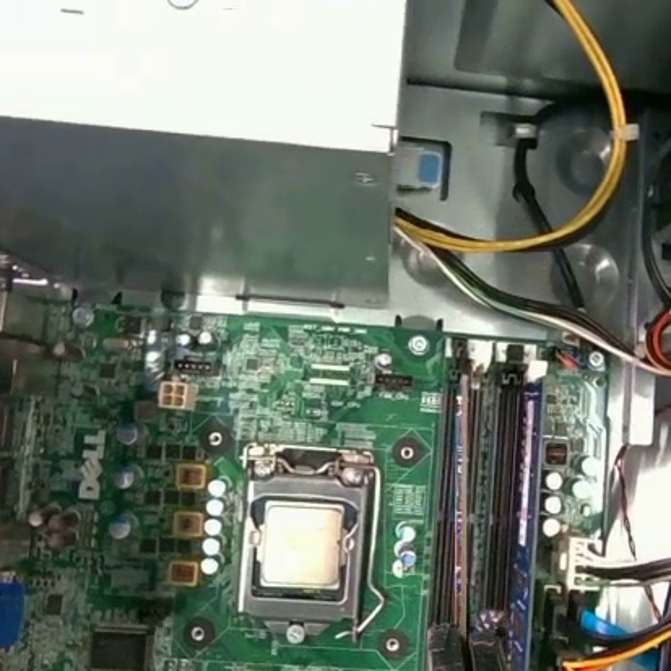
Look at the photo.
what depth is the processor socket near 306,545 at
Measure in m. 0.245
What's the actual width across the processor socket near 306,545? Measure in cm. 4.5
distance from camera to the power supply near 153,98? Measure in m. 0.116
